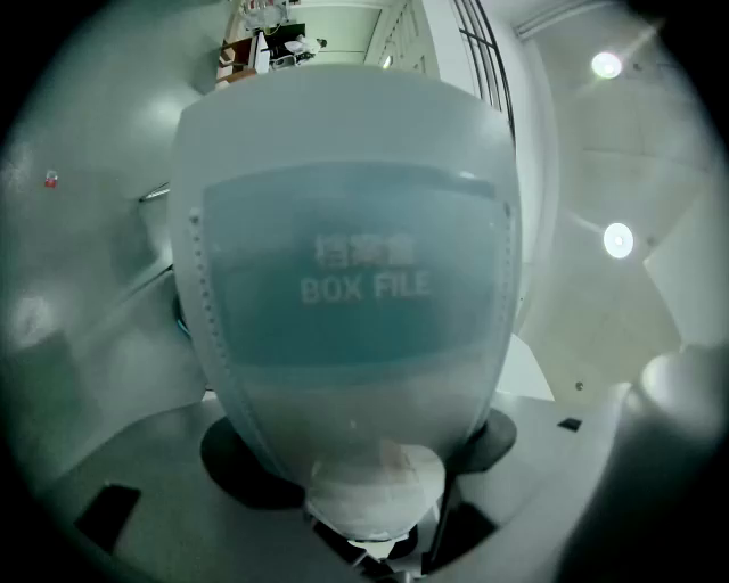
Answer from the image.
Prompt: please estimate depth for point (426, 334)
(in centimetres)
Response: 5.6 cm

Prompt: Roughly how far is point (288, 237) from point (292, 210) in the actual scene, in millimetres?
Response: 8 mm

